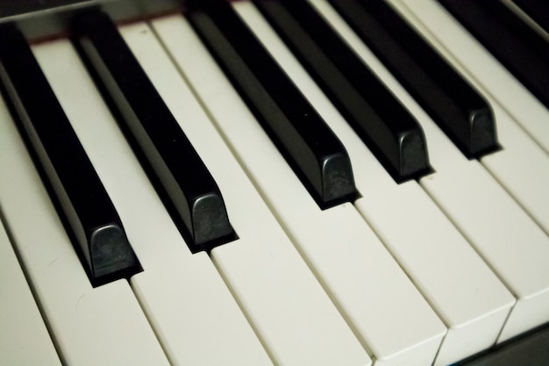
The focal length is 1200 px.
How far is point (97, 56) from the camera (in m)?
0.348
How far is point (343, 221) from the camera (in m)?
0.322
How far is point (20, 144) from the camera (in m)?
0.332
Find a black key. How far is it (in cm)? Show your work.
Location: (154, 132)
Edges: (84, 15), (219, 243)
Size in the image = sqrt((219 - 84)^2 + (243 - 15)^2) = 265 px
Physical size: about 7.2 cm
Distance = focal length * physical size / size in the image = 1200 * 7.2 / 265 = 32.6 cm
